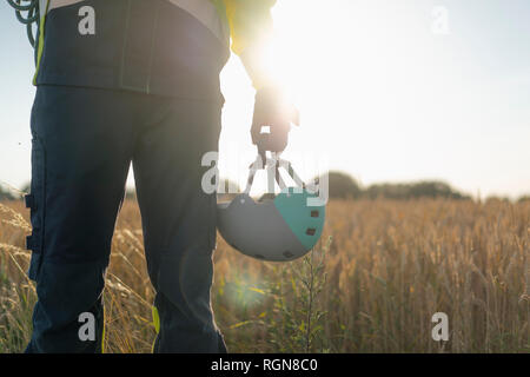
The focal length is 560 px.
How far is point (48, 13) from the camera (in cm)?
121.1
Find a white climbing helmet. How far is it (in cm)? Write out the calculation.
Position in the image: (272, 218)
Edge pixels: (218, 227), (324, 210)
Apparent size = √((324 − 218)² + (227 − 210)²) = 107 px
True size ≈ 26.0 cm
Distance from the camera = focal length × true size / apparent size = 560 × 26.0 / 107 = 136.1 cm
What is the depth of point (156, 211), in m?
1.290
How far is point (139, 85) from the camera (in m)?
1.209
